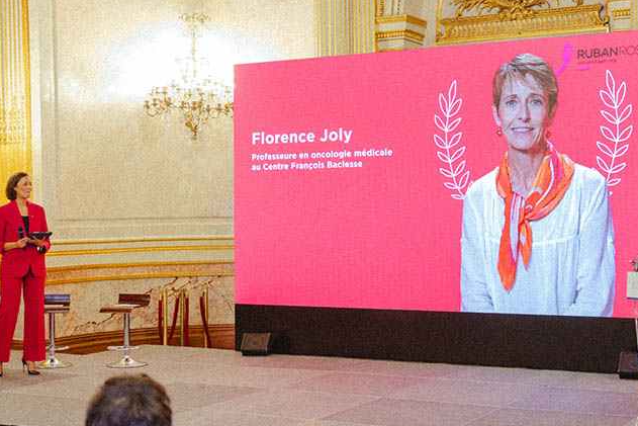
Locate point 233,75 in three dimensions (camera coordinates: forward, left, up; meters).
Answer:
(10.77, 0.90, 1.45)

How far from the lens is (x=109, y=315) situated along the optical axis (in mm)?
10467

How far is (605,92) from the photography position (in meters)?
7.40

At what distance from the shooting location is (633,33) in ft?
23.9

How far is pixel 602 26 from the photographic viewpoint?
9611 millimetres

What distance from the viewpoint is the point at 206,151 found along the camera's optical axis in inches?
444

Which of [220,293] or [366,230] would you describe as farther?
[220,293]

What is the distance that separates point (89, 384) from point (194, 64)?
446cm

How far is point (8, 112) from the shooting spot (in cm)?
994

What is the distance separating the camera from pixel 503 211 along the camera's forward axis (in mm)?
7750

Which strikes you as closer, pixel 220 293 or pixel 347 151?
pixel 347 151

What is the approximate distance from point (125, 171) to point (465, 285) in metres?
4.51

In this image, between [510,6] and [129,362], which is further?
[510,6]

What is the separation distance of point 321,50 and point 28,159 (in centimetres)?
312

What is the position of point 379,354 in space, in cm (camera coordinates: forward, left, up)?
(838, -51, -120)

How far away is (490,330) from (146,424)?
19.1 ft

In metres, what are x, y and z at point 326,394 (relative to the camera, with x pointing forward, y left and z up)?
(6.82, -0.05, -1.25)

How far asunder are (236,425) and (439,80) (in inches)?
140

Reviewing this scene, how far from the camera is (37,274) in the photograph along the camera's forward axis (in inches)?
316

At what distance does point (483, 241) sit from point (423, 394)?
1.63m

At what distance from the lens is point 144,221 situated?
1100cm
